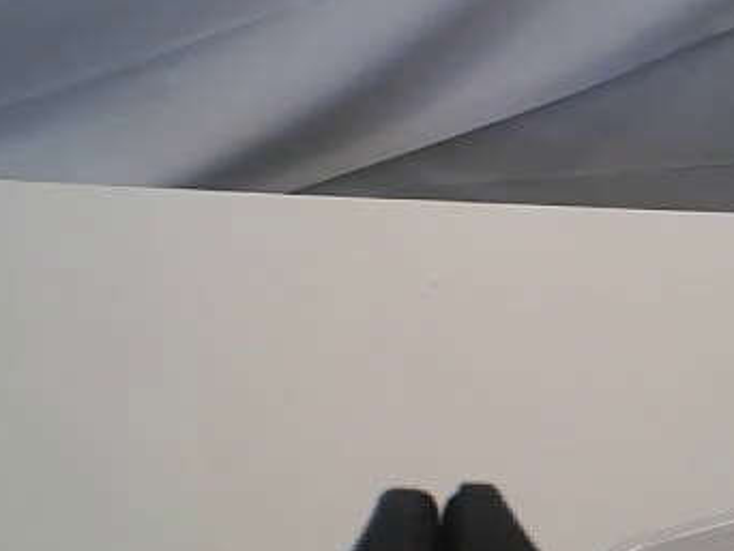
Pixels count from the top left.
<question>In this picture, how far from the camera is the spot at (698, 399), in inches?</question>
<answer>19.4 inches</answer>
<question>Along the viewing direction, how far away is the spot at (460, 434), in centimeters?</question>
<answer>47.6 centimeters</answer>
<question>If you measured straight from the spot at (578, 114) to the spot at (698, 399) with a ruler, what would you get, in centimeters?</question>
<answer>77.8 centimeters</answer>
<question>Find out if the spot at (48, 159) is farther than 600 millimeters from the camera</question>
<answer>Yes</answer>
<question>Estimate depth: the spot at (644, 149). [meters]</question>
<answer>1.245 meters</answer>
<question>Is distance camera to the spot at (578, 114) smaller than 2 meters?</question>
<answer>Yes</answer>
